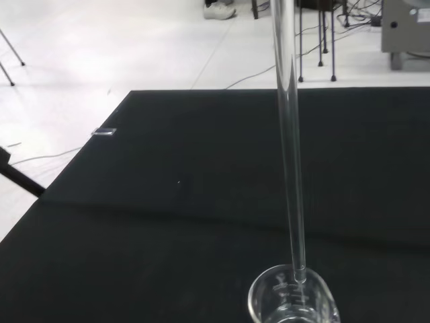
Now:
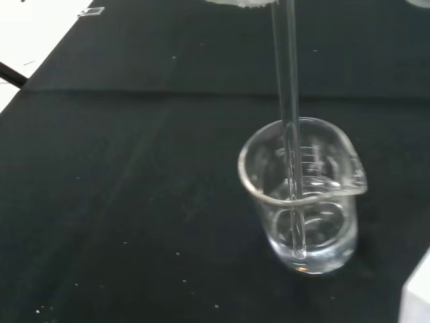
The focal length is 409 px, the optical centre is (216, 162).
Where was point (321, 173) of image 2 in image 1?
[305, 304]
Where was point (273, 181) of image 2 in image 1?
[268, 309]
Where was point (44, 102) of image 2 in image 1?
[62, 214]
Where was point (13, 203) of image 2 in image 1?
[35, 311]
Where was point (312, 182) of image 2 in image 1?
[298, 310]
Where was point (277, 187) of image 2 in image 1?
[270, 313]
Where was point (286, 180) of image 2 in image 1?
[278, 307]
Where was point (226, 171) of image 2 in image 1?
[225, 291]
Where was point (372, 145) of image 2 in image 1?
[342, 276]
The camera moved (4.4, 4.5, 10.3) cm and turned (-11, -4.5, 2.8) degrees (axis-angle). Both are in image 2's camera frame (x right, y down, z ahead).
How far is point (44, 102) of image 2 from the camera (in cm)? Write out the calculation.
Same point in image 1: (62, 214)
Lens distortion: small
With the camera's turn undone = (62, 214) rotated by (11, 4.5, -2.8) degrees = (99, 141)
Disparity in x = 99 - 44 = 55 px
Pixels from centre = 99 - 216 = -117 px
Depth = (focal length * move right - pixels from centre * move ahead) / disparity = (409 * 4.4 - (-117) * 10.3) / 55 = (1799.6 - (-1205.1)) / 55 = 3004.7 / 55 = 54.6 cm
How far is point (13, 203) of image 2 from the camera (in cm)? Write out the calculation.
Same point in image 1: (35, 311)
Lens distortion: small
With the camera's turn undone = (35, 311) rotated by (11, 4.5, -2.8) degrees = (85, 231)
Disparity in x = 85 - 13 = 72 px
Pixels from centre = 85 - 216 = -131 px
Depth = (focal length * move right - pixels from centre * move ahead) / disparity = (409 * 4.4 - (-131) * 10.3) / 72 = (1799.6 - (-1349.3)) / 72 = 3148.9 / 72 = 43.7 cm
